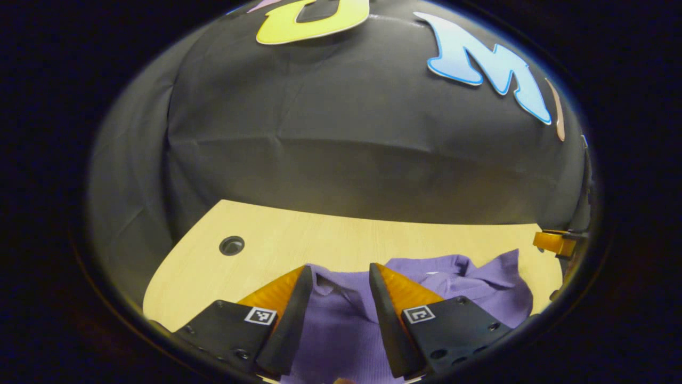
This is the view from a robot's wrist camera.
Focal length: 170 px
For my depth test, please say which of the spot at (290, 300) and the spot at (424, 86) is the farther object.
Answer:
The spot at (424, 86) sits farther back.
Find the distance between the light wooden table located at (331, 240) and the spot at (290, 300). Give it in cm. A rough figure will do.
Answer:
My estimate is 24 cm.
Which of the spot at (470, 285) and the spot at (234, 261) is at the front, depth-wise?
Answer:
The spot at (470, 285) sits closer.
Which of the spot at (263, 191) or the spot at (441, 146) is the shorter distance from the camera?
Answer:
The spot at (441, 146) sits closer.
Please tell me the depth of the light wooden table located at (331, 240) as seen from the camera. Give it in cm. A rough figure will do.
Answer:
Approximately 33 cm.
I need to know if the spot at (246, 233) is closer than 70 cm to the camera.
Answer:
yep
